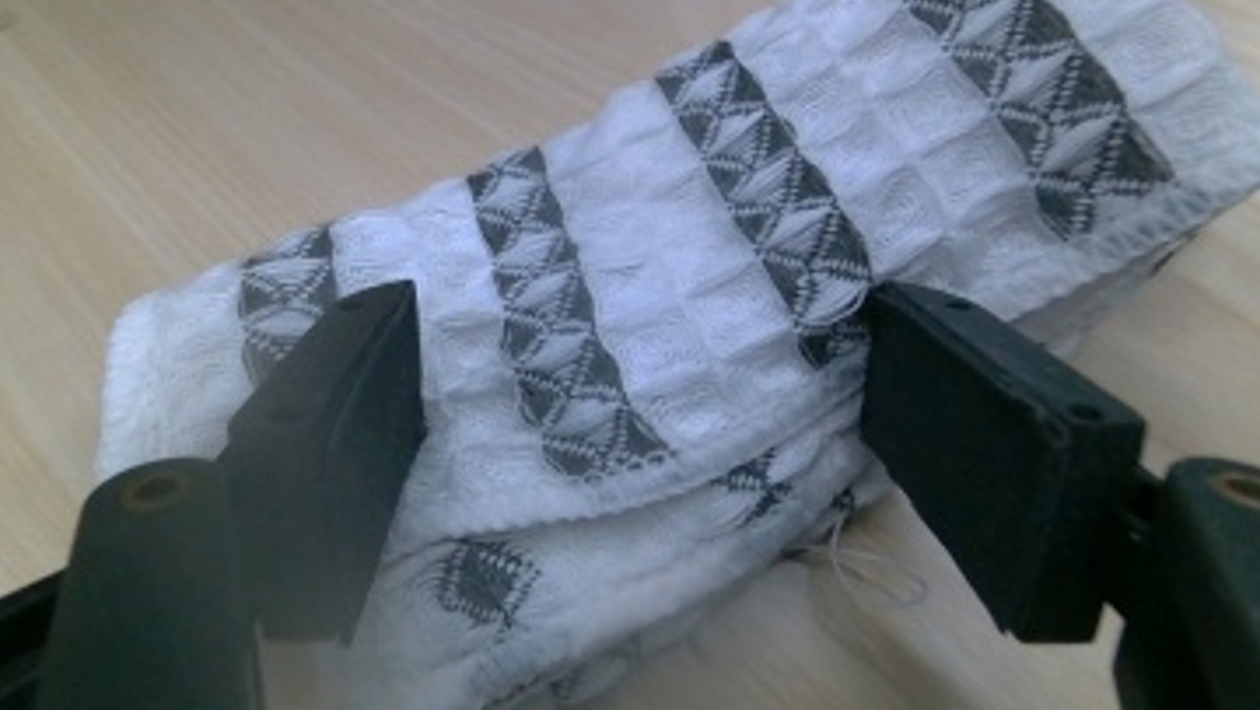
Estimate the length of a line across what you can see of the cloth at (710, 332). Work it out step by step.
Real size ≈ 7.0 cm
Endpoints: (599, 115), (818, 541)
Size in the image = sqrt((818 - 599)^2 + (541 - 115)^2) = 479 px
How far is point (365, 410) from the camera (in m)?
0.08
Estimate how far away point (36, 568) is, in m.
0.12
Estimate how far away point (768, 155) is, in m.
0.10
